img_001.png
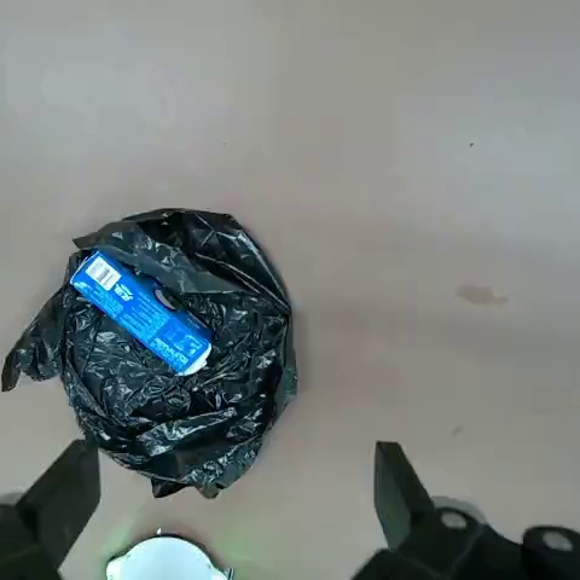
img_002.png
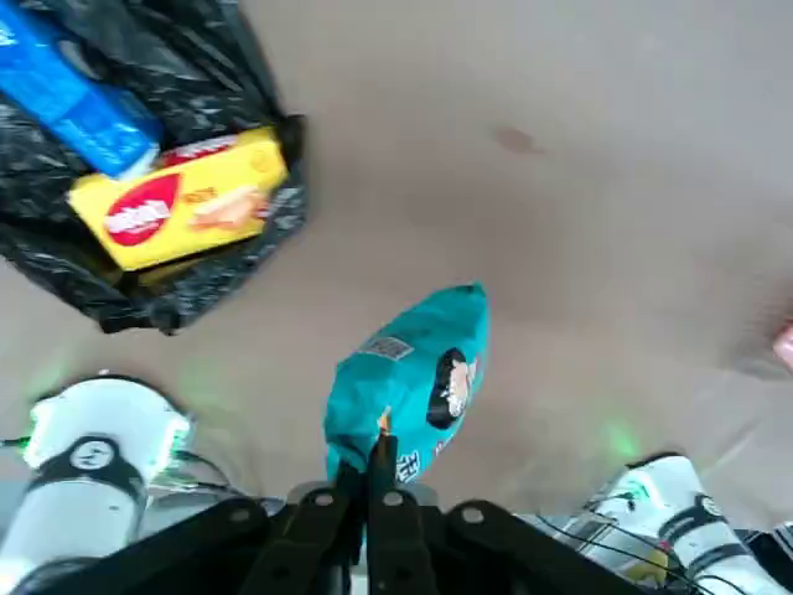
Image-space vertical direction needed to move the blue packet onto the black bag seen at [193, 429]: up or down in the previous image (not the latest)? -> Down.
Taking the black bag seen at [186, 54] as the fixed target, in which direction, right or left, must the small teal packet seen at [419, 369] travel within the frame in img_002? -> Left.
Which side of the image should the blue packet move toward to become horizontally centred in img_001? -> Right.
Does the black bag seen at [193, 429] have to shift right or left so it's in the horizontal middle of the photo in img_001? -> Right.
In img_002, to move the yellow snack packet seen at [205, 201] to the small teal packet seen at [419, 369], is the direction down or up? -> Down.
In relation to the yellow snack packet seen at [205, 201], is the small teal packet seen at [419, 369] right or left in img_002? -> Right.
